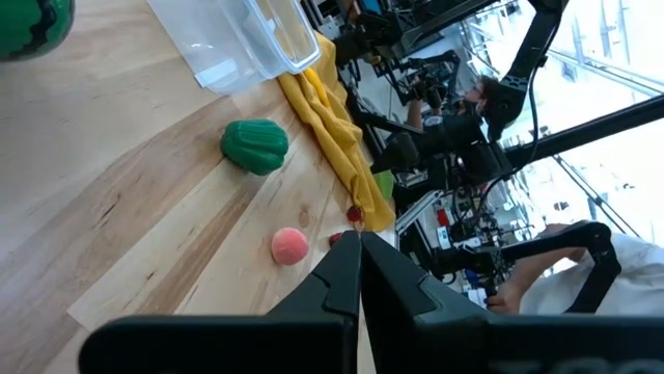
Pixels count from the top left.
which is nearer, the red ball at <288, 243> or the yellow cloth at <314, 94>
The red ball, it seems.

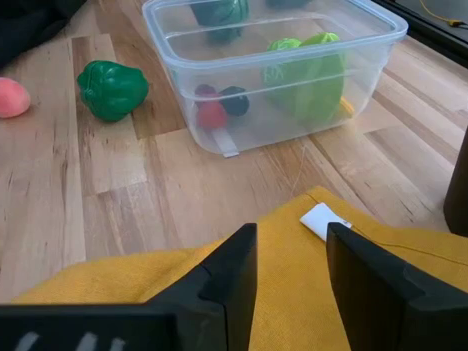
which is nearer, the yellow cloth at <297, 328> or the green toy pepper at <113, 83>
The yellow cloth, it seems.

